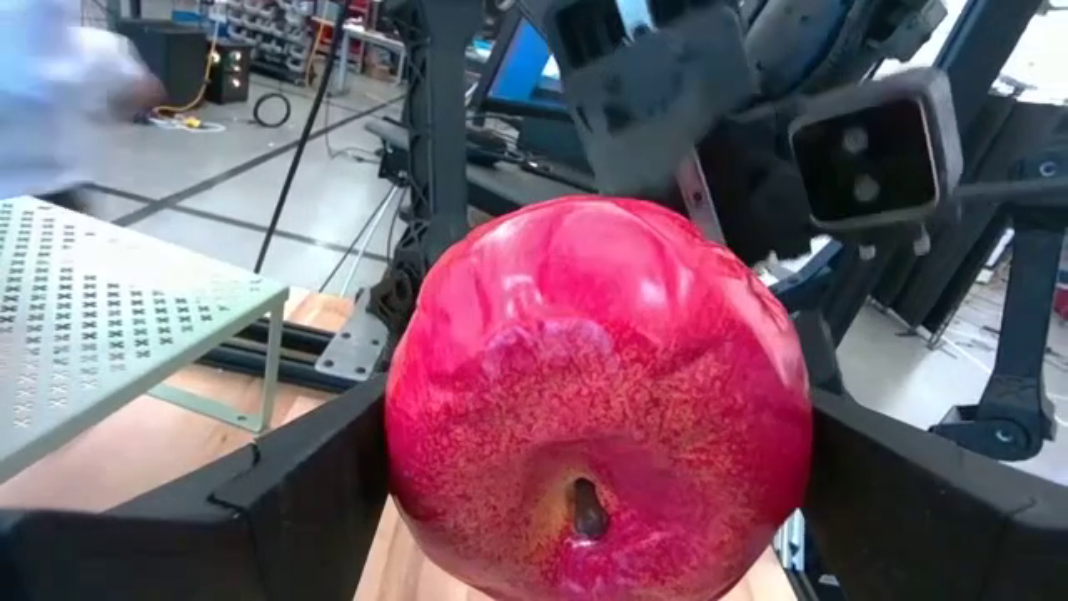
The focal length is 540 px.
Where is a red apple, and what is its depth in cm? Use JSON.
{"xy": [598, 411], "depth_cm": 7.5}
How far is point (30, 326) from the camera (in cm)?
28.3
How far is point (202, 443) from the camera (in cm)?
41.4
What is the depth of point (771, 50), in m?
0.235
